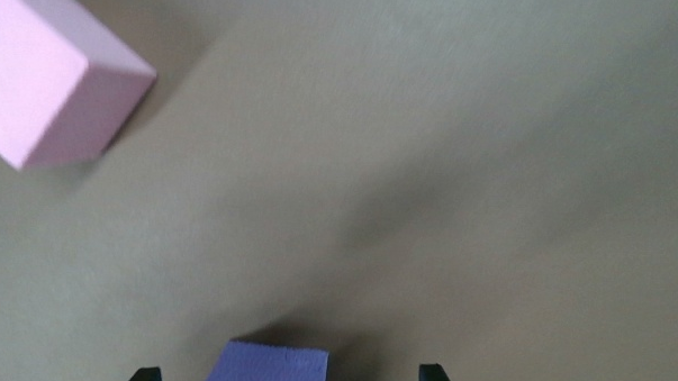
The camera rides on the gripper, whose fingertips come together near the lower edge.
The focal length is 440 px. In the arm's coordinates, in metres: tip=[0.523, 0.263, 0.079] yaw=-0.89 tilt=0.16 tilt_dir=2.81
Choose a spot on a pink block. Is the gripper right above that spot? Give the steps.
Pink block: at (50, 82)
Where the gripper would land: (319, 291)
Error right in the picture ≈ -0.098 m
Error up in the picture ≈ 0.110 m
Picture right, in the arm's axes = (cos(yaw), sin(yaw)) = (cos(-0.89), sin(-0.89)) = (0.629, -0.777)
Picture up, in the arm's axes = (-sin(yaw), cos(yaw)) = (0.777, 0.629)
Move = error right * picture right + error up * picture up = -0.098 * (0.629, -0.777) + 0.110 * (0.777, 0.629) = (0.024, 0.145) m
Goal = tip + move = (0.523, 0.263) + (0.024, 0.145) = (0.547, 0.408) m
Distance to move = sqrt(0.024^2 + 0.145^2) = 0.147 m
Lined up (within 0.02 m)? 0.147 >= 0.02, so no
